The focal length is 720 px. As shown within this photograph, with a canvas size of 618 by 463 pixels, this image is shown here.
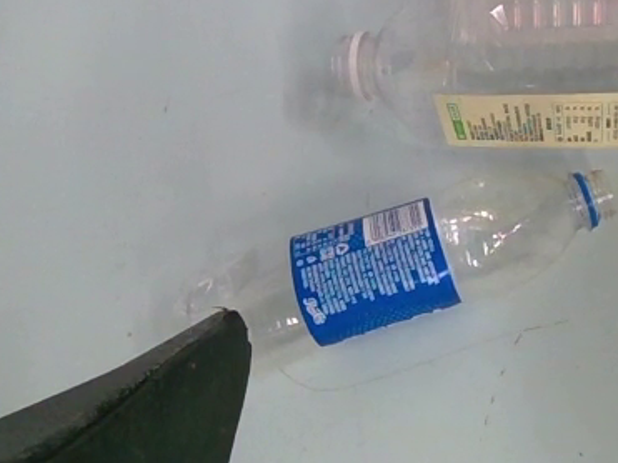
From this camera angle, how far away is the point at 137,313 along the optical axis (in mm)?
459

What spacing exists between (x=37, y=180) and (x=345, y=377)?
276 mm

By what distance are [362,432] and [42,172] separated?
30.5cm

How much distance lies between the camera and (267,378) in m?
0.408

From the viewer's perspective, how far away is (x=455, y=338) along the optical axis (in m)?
0.378

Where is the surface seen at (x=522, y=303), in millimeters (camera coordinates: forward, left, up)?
(373, -115, -39)

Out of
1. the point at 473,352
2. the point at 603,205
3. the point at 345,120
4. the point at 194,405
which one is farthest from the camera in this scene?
the point at 345,120

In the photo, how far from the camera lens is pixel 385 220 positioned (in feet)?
1.204

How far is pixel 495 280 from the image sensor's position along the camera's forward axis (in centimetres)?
35.9

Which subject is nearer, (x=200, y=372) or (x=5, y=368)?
(x=200, y=372)

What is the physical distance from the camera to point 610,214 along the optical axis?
0.349m

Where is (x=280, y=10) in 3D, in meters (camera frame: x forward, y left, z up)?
(0.542, 0.018, 0.161)

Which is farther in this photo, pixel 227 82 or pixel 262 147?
pixel 227 82

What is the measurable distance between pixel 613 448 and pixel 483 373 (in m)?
0.075

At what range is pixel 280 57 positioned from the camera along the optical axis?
1.705ft

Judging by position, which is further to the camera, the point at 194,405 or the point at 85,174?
the point at 85,174

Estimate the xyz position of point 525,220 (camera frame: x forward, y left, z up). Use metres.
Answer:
(0.351, -0.110, 0.006)

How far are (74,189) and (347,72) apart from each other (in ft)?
0.704

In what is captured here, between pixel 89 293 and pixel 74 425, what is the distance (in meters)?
0.397

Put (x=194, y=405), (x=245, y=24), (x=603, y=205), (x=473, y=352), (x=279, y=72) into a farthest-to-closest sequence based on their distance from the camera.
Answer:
(x=245, y=24)
(x=279, y=72)
(x=473, y=352)
(x=603, y=205)
(x=194, y=405)

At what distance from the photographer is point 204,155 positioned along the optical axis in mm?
500

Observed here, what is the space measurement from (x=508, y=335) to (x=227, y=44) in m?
0.306

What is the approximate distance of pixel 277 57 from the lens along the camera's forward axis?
20.49 inches
